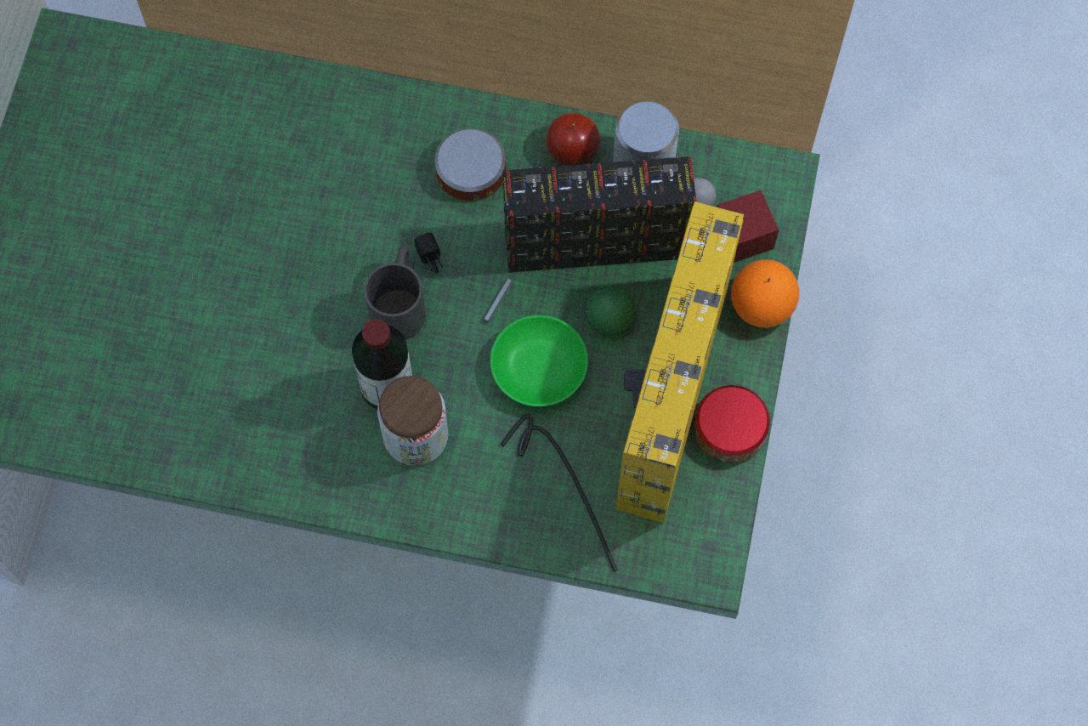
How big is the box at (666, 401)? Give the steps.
Real size ≈ 35.5 cm
Opposite edges: (636, 514), (719, 208)
Apparent size = √((719 − 636)² + (514 − 208)²) = 317 px
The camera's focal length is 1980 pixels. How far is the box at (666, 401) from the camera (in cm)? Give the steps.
Distance = focal length × real size / apparent size = 1980 × 35.5 / 317 = 221.7 cm
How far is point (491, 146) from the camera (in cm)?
237.8
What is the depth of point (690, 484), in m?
2.266
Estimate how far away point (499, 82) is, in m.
2.925
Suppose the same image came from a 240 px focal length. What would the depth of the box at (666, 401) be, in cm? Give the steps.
Distance = focal length × real size / apparent size = 240 × 35.5 / 317 = 26.9 cm
